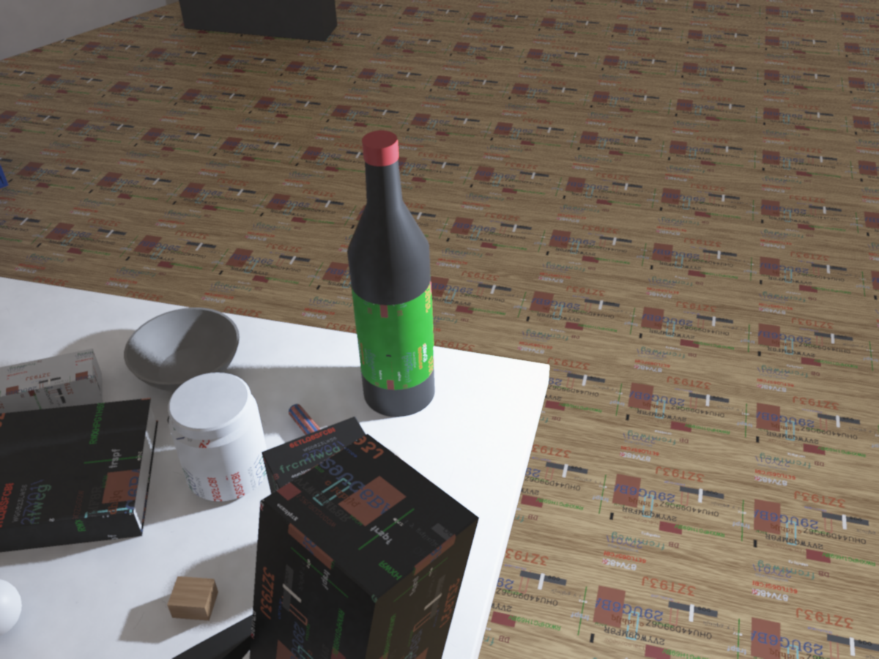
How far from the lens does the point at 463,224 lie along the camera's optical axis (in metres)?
2.389

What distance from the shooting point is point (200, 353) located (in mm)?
1043

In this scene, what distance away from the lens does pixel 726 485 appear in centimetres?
174.5

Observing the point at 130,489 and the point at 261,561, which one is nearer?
the point at 261,561

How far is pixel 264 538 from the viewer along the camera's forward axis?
1.312 ft

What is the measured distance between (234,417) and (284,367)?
0.197 m

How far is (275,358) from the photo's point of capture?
3.409 ft

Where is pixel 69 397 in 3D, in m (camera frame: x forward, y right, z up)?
(0.978, -0.383, -0.070)

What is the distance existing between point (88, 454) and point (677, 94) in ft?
7.817

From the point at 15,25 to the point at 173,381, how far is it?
8.690 ft

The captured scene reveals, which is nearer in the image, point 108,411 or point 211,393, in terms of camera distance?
point 211,393

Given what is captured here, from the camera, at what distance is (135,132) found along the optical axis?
2.786 metres

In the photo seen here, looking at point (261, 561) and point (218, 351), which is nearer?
point (261, 561)

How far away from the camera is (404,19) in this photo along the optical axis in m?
3.331

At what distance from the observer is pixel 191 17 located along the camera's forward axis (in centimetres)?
328.1

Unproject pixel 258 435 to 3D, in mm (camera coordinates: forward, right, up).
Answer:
(873, -167, -98)

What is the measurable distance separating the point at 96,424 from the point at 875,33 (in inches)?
119.96
